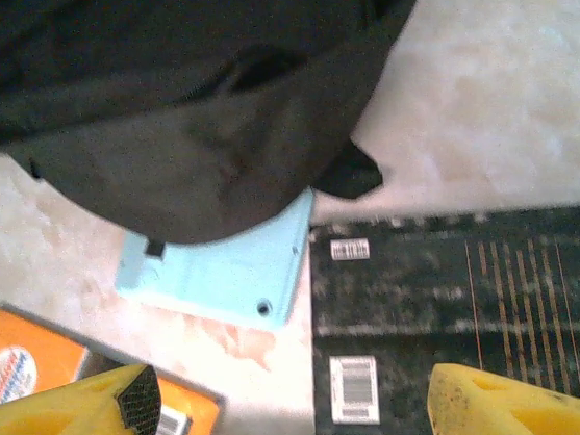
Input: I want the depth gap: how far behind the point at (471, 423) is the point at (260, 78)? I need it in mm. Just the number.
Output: 144
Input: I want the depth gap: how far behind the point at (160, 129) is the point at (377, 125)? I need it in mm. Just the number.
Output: 114
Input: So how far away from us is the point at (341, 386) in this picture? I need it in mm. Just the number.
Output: 259
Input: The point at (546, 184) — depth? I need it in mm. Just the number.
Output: 282
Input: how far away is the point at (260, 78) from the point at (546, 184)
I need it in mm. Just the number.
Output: 210
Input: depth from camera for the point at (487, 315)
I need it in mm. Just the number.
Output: 251
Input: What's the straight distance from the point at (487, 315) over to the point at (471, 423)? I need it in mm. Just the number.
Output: 202
